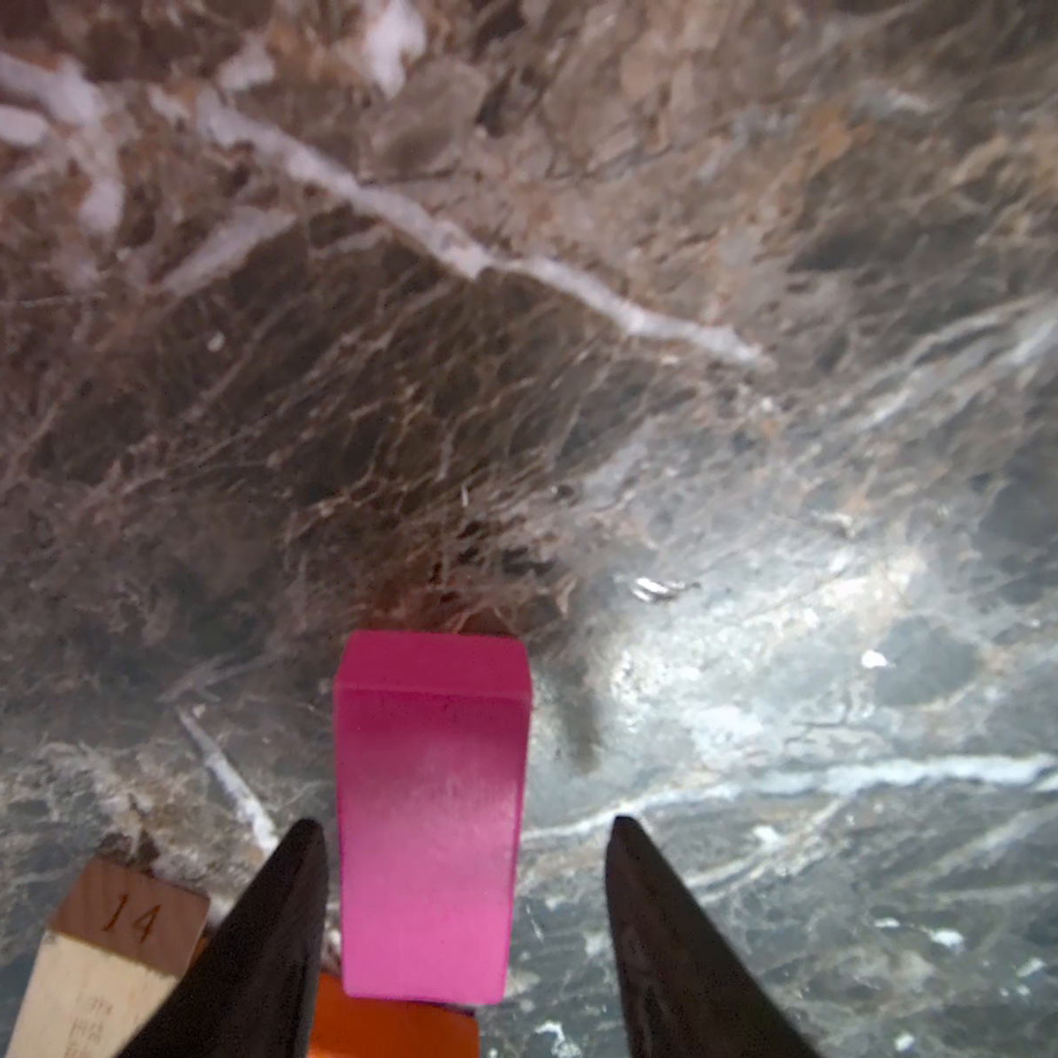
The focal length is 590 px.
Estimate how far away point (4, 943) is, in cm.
12.3
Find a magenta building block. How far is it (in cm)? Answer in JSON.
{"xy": [430, 696], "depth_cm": 8.5}
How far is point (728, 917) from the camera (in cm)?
11.6
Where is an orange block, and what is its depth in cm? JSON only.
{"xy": [360, 1026], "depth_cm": 11.6}
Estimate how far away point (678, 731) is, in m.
0.103
